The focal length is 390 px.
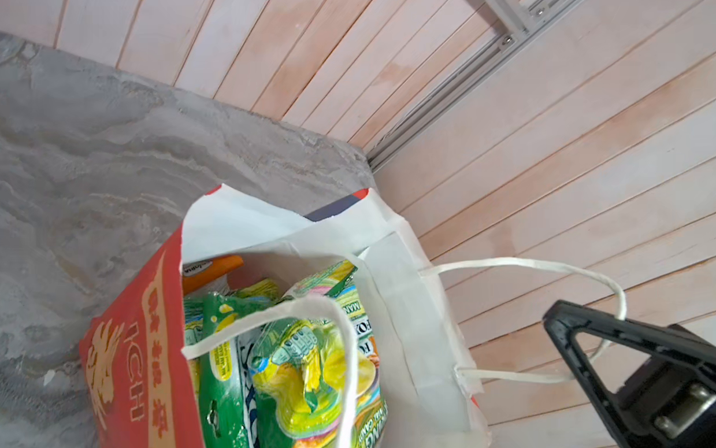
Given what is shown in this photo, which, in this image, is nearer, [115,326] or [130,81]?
[115,326]

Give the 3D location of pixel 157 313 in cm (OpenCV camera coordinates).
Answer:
(-9.2, 3.8, 16.9)

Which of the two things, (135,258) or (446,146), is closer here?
(135,258)

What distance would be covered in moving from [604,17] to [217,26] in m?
0.613

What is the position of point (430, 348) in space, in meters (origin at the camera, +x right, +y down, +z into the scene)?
(0.049, 0.081, 0.268)

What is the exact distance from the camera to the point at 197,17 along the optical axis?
51.1 centimetres

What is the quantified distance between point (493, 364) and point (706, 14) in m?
0.602

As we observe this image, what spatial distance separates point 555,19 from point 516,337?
0.533 m

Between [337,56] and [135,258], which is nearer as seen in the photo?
[135,258]

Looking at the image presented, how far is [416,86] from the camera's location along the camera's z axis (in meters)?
0.815

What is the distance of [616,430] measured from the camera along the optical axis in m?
0.200

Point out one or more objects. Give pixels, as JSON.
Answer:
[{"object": "orange packet", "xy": [211, 269]}]

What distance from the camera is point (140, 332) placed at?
0.182 meters

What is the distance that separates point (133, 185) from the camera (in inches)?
17.83

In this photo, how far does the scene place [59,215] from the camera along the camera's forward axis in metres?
0.377

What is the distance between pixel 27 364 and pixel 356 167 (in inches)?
25.74

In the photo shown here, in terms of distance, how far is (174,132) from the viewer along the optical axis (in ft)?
1.754

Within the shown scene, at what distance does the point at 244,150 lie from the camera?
62.0cm
